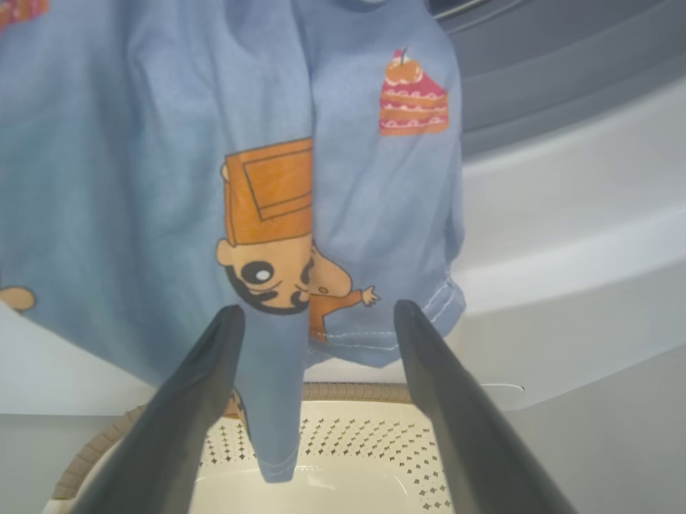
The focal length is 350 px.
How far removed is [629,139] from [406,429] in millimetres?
244

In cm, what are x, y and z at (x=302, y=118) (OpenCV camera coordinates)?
(-1.0, -3.5, 9.1)

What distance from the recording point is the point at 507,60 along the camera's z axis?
3.91 inches

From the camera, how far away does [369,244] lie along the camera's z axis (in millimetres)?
107

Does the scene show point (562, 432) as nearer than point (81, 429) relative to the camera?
No

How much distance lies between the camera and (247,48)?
84mm

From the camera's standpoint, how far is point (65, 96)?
0.233 ft

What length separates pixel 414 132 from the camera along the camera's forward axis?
0.096m

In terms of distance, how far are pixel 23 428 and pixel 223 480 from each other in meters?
0.195

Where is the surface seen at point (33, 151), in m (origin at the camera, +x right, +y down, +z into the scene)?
(-0.067, -0.023, 0.072)

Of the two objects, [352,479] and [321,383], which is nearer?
[321,383]

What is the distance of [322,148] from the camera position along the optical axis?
3.77 inches

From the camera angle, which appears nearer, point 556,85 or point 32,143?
point 32,143

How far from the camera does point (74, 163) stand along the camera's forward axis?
76 mm

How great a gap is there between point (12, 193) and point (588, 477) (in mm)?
521

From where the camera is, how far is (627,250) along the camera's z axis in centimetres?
14.8

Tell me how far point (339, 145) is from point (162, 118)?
45mm

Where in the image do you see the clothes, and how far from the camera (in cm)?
[158,179], 8.8 cm
